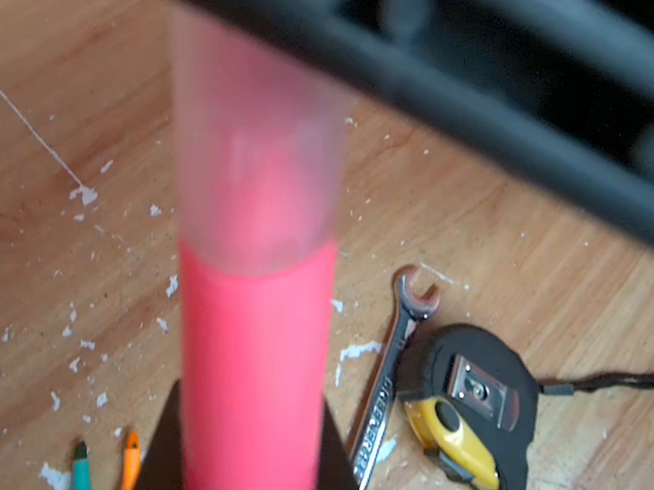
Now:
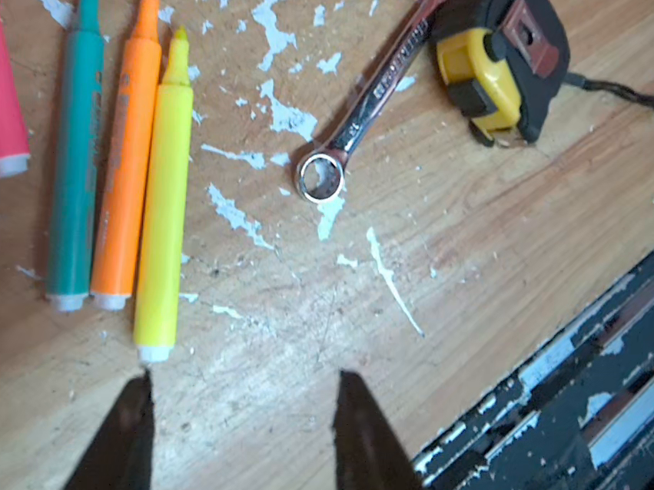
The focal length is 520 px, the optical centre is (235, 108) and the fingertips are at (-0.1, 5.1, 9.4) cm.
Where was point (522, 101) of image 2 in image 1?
[496, 463]
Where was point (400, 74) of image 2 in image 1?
[378, 442]
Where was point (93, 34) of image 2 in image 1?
out of view
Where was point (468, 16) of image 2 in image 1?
[417, 383]
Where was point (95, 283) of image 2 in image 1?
out of view
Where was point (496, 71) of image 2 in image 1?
[459, 438]
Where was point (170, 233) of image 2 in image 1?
out of view
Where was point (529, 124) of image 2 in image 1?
[509, 488]
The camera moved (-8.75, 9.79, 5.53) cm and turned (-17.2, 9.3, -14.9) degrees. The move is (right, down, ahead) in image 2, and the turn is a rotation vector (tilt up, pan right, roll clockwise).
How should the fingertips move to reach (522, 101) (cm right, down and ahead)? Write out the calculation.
Match in image 1: (496, 463)
Lens distortion: small
Without the rotation = (496, 463) rotated by (17.2, -9.3, 14.9) degrees = (308, 291)
Disparity in x = 308 - 522 = -214 px
Pixels from centre = 308 - 235 = 73 px
Depth = (focal length · move right - pixels from centre · move ahead) / disparity = (520 · (-8.75) - 73 · 5.53) / (-214) = (-4550 - 403.69) / (-214) = -4953.69 / (-214) = 23.1 cm
Right of the camera = (x - centre x) · depth / focal length = (522 - 235) · 23.1 / 520 = 12.7 cm
Down from the camera = (y - centre y) · depth / focal length = (101 - 108) · 23.1 / 520 = -0.3 cm
From the fingertips = (right, down, depth) - fingertips = (12.7, -0.3, 23.1) - (-0.1, 5.1, 9.4) = (12.8, -5.4, 13.7) cm
If I closed now, would that point be between the fingertips? no
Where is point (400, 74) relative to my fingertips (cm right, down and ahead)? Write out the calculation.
Match in image 1: (378, 442)
Lens distortion: small, but non-square pixels can throw off triangulation
Depth ≈ 25.0 cm
Right of the camera = (x - centre x) · depth / focal length = (400 - 235) · 25.0 / 520 = 7.9 cm
Down from the camera = (y - centre y) · depth / focal length = (74 - 108) · 25.0 / 520 = -1.6 cm
From the fingertips = (right, down, depth) - fingertips = (7.9, -1.6, 25.0) - (-0.1, 5.1, 9.4) = (8.0, -6.7, 15.6) cm
If I closed now, would that point be between the fingertips? no
